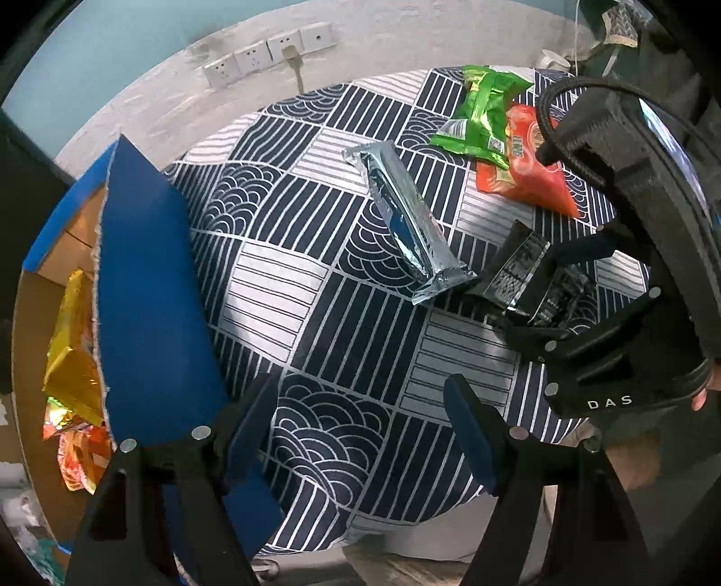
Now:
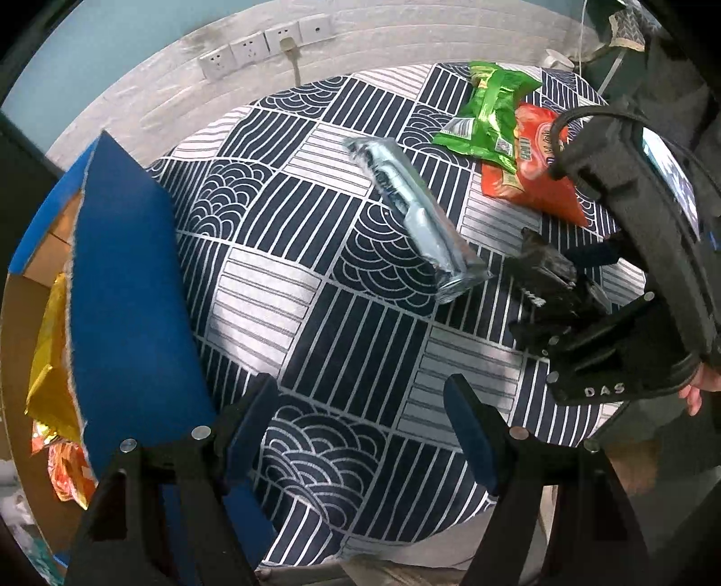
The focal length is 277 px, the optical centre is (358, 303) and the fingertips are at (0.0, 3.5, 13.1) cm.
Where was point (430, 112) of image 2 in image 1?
[426, 115]
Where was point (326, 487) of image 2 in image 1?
[333, 463]
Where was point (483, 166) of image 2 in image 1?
[477, 164]
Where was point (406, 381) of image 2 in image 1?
[408, 361]
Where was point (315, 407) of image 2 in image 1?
[322, 386]
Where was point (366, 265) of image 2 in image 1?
[369, 256]
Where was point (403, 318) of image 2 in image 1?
[404, 303]
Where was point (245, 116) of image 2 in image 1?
[254, 122]
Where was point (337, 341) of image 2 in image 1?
[342, 324]
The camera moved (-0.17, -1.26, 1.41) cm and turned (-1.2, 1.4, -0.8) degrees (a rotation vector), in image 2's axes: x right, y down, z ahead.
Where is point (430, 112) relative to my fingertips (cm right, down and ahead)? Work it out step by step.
Same point in image 1: (426, 115)
Lens distortion: too large to triangulate
Depth by eye ≈ 22.5 cm
Right of the camera ≈ 7.2 cm
Down from the camera ≈ -19.4 cm
Offset = (right, down, depth) - fingertips = (7.2, -19.4, 22.5) - (0.0, 3.5, 13.1) = (7.2, -22.9, 9.4) cm
Is that point where the fingertips would close? no
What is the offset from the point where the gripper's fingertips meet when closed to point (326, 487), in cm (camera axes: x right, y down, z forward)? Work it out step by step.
Same point in image 1: (333, 463)
Lens distortion: too large to triangulate
Depth by eye ≈ 13.2 cm
Right of the camera ≈ -1.8 cm
Down from the camera ≈ 10.5 cm
Offset = (right, down, depth) - fingertips = (-1.8, 10.5, 13.2) - (0.0, 3.5, 13.1) = (-1.8, 7.0, 0.1) cm
Is that point where the fingertips would close? no
